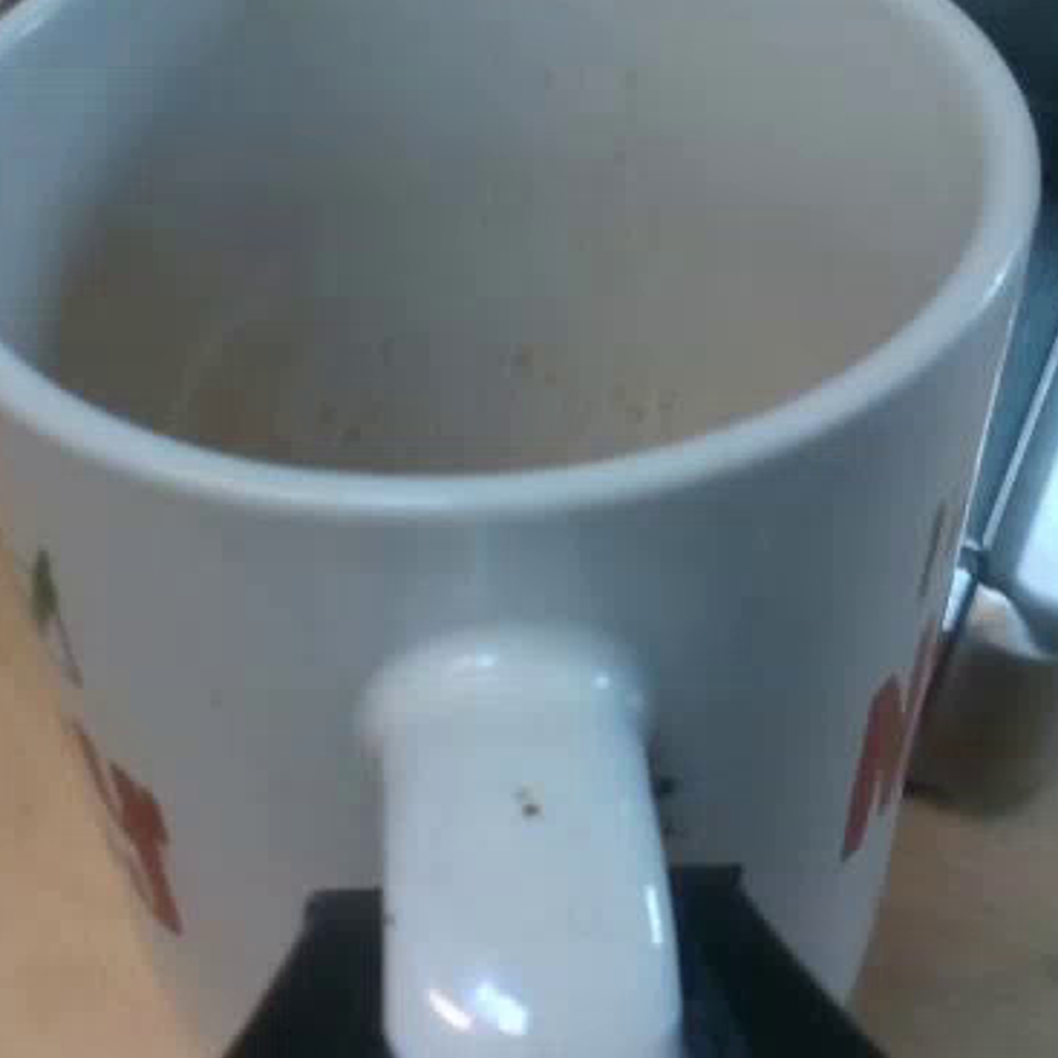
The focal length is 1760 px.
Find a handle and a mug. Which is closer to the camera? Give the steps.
Handle: at (529, 921), depth ≈ 9.3 cm
Mug: at (465, 298), depth ≈ 17.8 cm
Comparison: 9.3 < 17.8
Answer: handle
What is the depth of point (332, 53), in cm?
15.8
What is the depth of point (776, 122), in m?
0.155
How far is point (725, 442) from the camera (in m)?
0.106
